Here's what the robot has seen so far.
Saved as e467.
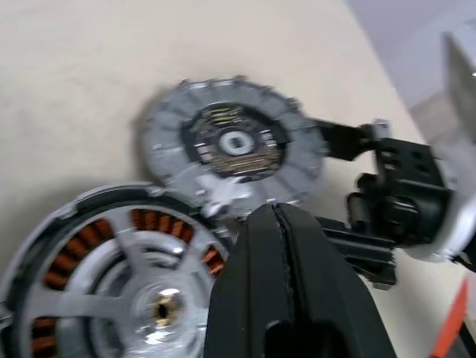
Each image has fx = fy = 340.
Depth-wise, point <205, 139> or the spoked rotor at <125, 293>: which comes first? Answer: the spoked rotor at <125, 293>
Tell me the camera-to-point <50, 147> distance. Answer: approximately 6.3 inches
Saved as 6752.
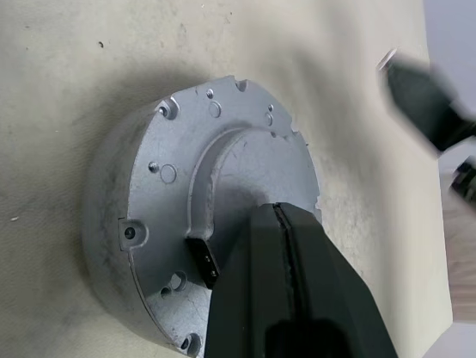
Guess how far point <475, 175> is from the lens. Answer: approximately 6.7 inches
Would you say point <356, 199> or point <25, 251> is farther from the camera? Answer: point <356, 199>
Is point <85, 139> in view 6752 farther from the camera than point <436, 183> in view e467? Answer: no
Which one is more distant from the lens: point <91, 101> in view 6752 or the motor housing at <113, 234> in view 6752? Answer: point <91, 101> in view 6752
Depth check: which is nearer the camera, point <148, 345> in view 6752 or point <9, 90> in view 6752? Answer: point <9, 90> in view 6752
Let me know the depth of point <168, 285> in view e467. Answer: approximately 5.1 inches
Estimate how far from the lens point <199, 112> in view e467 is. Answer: approximately 7.7 inches
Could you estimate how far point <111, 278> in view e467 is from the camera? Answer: approximately 4.9 inches
